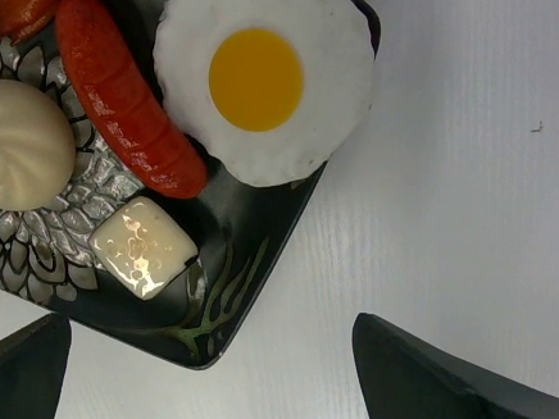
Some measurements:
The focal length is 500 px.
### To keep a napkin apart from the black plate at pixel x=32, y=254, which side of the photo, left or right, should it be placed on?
right

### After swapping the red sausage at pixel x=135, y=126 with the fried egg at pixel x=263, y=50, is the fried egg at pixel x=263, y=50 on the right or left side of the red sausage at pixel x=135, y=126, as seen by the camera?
left

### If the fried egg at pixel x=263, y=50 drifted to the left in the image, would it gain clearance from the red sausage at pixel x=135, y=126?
no

